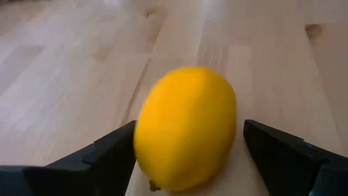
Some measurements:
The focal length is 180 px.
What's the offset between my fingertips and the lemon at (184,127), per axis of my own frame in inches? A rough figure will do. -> 0 in to the left / 1 in up / 1 in back.
